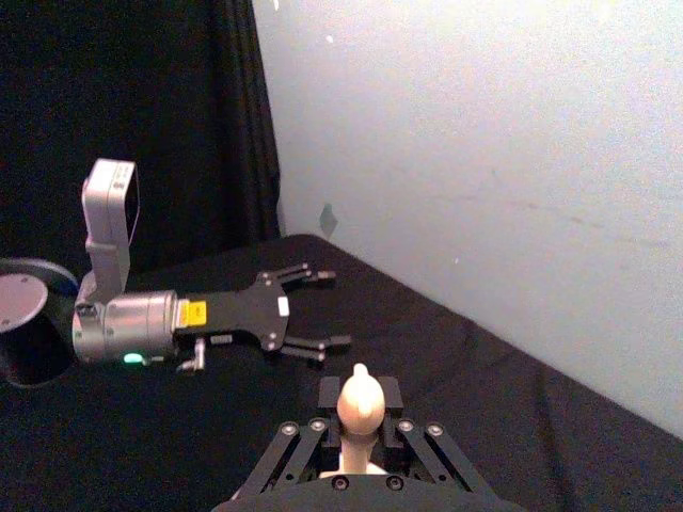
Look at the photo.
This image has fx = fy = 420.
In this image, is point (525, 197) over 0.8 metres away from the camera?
No
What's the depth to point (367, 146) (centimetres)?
It's about 67.3 centimetres away.
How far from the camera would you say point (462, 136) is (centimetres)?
Approximately 51.0 centimetres.
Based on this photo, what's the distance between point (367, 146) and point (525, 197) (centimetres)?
I'd say 28.8 centimetres.
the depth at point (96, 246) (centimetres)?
Close to 26.8 centimetres.
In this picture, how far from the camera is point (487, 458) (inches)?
It's about 14.7 inches away.
